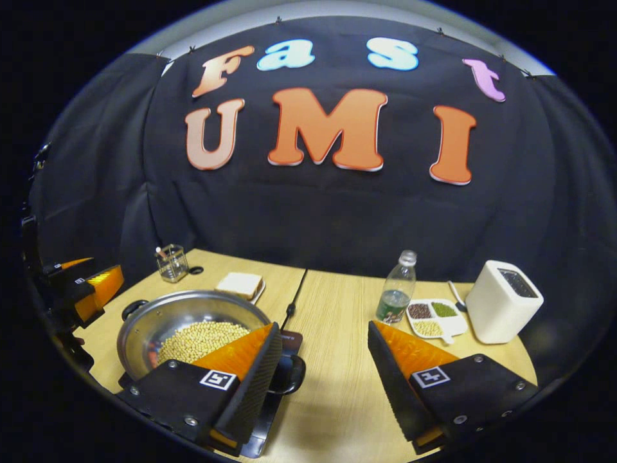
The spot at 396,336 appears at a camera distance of 10.4cm.
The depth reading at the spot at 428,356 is 7.4cm.
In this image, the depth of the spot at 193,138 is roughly 52.3cm.
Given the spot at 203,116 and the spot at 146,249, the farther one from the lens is the spot at 146,249.
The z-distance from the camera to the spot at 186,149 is 54.1cm.
